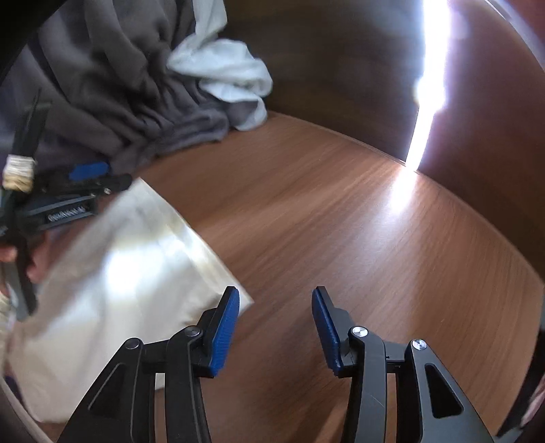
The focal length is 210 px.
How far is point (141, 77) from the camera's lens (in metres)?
0.190

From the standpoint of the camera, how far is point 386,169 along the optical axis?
7.84 inches

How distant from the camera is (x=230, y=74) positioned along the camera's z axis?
0.749 ft

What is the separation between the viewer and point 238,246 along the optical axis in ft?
0.561

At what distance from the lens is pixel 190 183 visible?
0.772ft

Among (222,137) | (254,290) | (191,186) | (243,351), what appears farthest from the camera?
(222,137)

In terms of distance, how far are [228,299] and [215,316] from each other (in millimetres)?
15

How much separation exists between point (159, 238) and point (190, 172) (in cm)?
10.4

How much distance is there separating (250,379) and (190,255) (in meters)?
0.110

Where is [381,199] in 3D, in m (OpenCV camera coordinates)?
(0.099, -0.033, 0.176)

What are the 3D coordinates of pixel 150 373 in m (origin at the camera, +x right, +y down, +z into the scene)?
(-0.049, 0.055, 0.060)

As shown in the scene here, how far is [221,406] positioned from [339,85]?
329 mm

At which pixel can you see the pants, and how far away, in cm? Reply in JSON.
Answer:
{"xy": [129, 273], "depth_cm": 16.6}

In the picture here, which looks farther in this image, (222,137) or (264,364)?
(222,137)

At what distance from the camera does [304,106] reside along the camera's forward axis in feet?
0.870

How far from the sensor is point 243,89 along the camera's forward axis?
0.251 metres

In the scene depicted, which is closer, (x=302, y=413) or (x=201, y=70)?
(x=302, y=413)

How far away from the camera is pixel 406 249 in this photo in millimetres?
144
